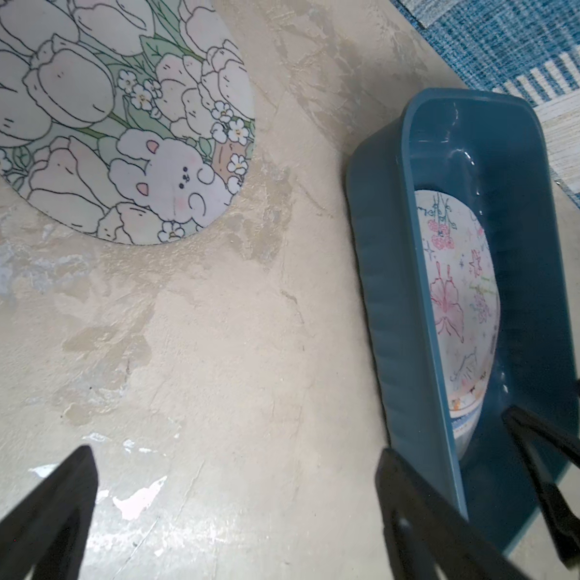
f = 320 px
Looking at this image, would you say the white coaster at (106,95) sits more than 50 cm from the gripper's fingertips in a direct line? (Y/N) N.
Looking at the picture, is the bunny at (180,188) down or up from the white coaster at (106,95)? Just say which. Down.
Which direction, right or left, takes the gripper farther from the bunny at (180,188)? Right.
